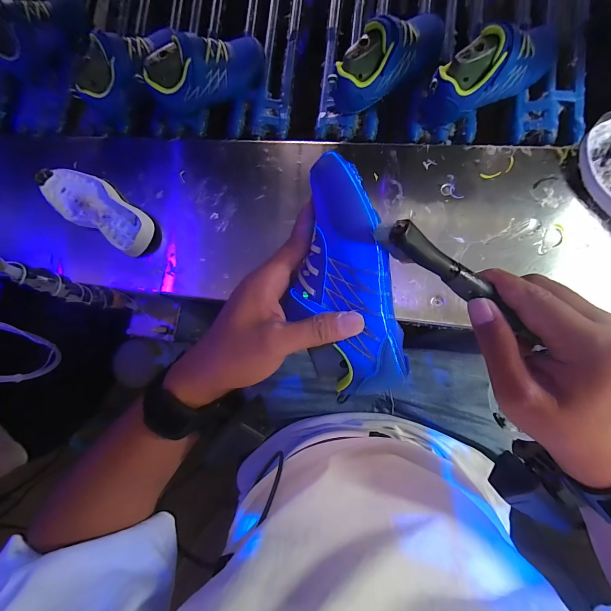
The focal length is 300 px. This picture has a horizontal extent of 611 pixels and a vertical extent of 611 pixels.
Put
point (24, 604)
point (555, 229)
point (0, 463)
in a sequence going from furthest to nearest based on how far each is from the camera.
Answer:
point (0, 463) → point (555, 229) → point (24, 604)

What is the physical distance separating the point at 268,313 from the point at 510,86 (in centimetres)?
46.3

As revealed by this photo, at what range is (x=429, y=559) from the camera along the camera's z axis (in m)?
0.251

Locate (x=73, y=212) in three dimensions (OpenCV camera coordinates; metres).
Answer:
(-0.353, -0.142, 0.453)

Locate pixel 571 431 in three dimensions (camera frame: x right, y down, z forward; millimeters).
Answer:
(158, 75, 177)

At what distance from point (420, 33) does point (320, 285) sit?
430 mm

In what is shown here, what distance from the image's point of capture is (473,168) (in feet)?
1.284

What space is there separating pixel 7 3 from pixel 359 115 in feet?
1.914

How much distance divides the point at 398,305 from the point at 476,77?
0.303m

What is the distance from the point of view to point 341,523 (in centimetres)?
26.6

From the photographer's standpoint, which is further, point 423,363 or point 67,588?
point 423,363

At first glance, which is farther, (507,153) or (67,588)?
(507,153)

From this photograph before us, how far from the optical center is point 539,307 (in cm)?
17.8

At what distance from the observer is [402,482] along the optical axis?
31.4 centimetres

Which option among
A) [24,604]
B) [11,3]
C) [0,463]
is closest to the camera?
[24,604]

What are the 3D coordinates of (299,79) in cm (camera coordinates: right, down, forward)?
(-1.5, -55.6, 73.3)

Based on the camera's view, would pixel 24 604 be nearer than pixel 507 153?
Yes

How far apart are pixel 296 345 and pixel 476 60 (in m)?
0.422

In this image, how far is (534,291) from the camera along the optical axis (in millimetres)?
182

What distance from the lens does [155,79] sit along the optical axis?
0.434 meters

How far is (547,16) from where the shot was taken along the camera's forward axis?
433 millimetres

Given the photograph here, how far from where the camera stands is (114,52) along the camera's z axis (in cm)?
43.9

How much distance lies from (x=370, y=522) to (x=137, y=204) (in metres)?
0.503
